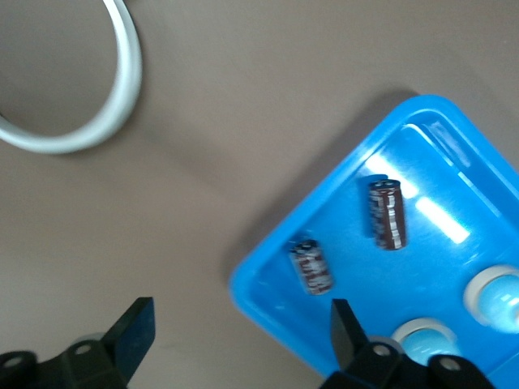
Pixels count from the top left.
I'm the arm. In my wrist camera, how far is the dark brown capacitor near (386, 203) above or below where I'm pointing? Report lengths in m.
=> 0.048 up
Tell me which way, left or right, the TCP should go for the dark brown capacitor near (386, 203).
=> right
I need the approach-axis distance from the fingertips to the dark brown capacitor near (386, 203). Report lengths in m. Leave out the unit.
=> 0.117
